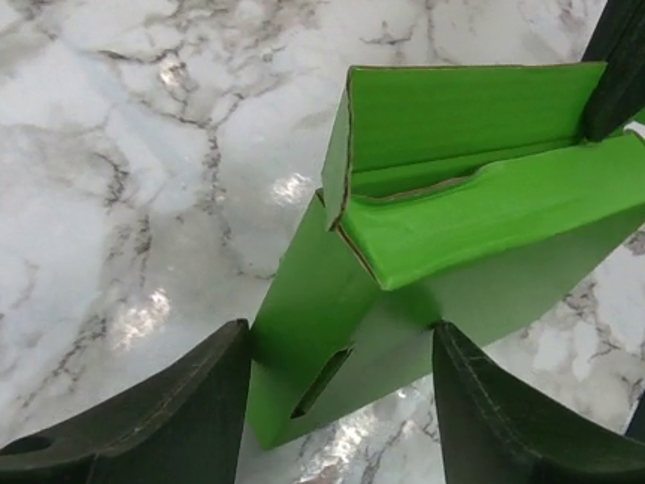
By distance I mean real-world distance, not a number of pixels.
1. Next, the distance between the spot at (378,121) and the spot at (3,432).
12.7 centimeters
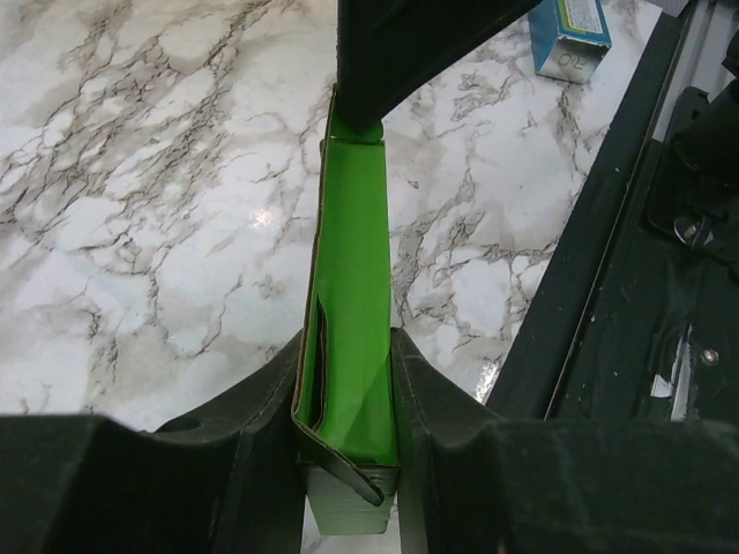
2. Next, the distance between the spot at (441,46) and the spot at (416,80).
1.3 centimeters
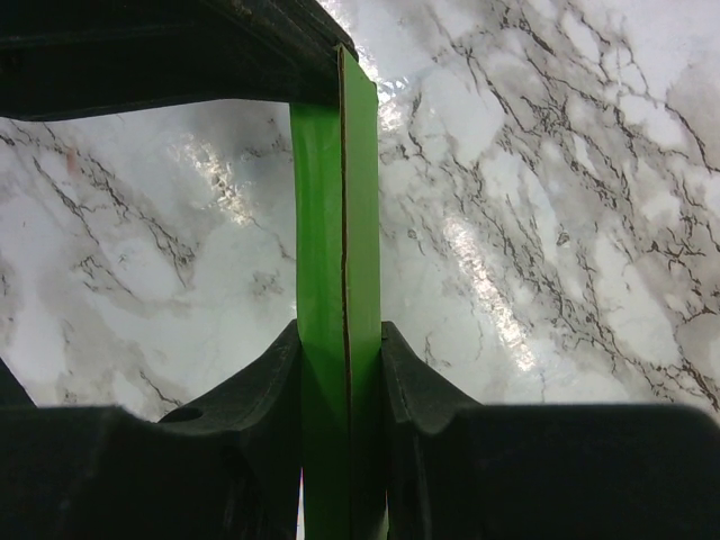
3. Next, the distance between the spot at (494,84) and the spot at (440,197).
5.4 centimeters
